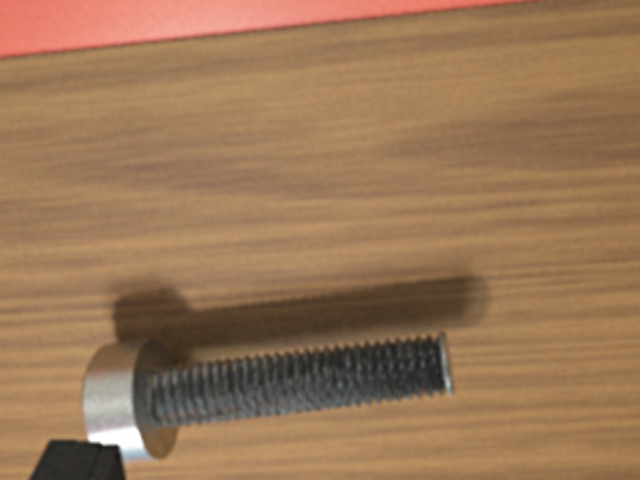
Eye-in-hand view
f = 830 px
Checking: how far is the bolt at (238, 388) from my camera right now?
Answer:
10.1 inches
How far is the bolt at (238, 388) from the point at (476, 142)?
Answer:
4.1 inches
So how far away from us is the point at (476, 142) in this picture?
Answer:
9.0 inches
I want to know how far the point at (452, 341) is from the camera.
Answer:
10.7 inches
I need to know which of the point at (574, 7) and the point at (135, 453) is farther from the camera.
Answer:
the point at (135, 453)
